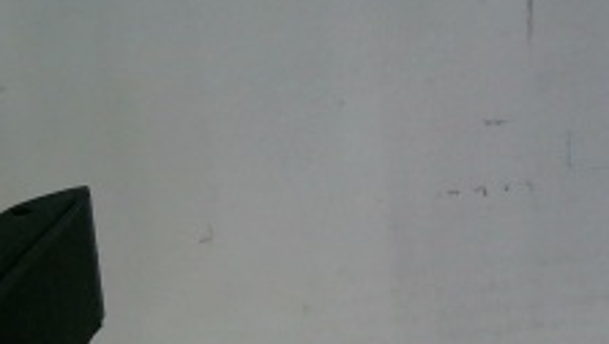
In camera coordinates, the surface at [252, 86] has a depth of 0.236m.
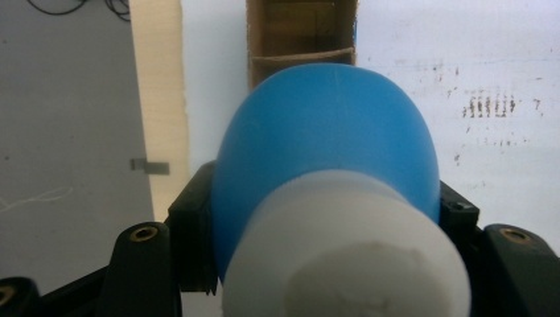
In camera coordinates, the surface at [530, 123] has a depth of 0.415m.
